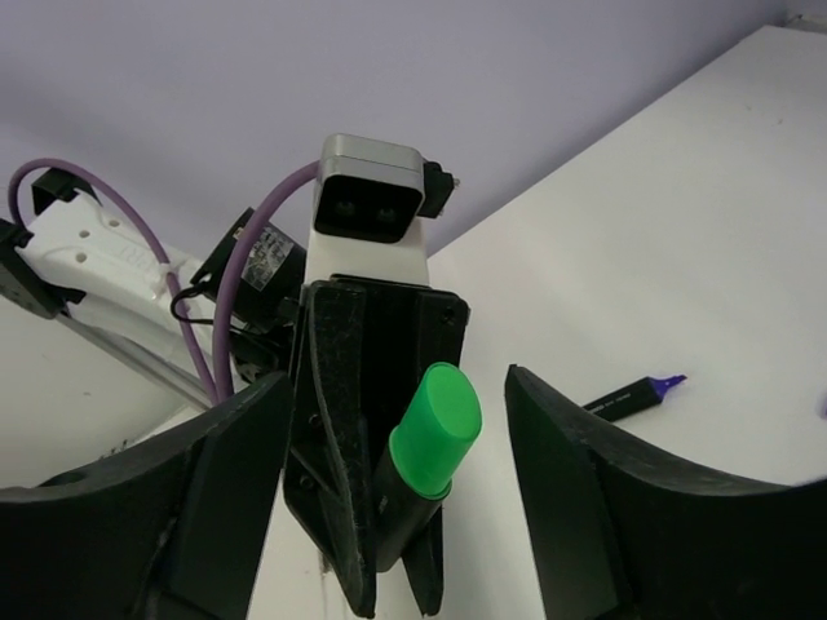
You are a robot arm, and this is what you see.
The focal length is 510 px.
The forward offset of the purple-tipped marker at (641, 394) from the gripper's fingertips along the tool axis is 14.4 cm.
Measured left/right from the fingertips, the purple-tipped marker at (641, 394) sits 19.9 cm to the right.
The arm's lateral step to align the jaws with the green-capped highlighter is 1.1 cm to the right.
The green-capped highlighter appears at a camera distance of 13.5 cm.
